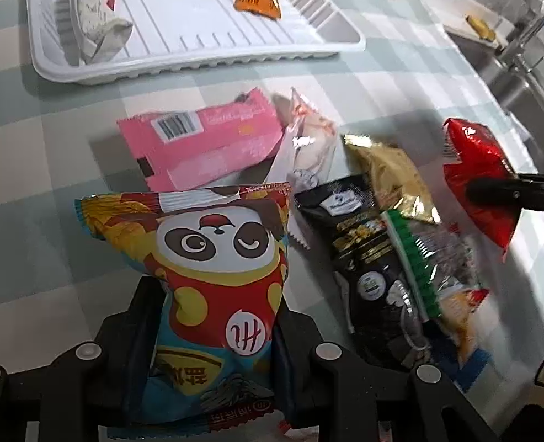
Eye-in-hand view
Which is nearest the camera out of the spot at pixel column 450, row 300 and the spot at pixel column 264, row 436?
The spot at pixel column 264, row 436

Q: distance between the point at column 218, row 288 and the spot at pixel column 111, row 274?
Roughly 3.7 in

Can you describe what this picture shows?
Black gripper jaws are around a shiny red, orange and blue packet on a pale striped surface, with other colourful wrappers nearby and a white tray at the top.

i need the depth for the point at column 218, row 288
Roughly 3.4 in

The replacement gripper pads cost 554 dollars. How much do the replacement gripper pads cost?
The replacement gripper pads cost 554 dollars.

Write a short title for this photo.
A Gripper Reaching Over Scattered Shiny Wrappers.

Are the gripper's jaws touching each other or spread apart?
The jaws are spread apart.

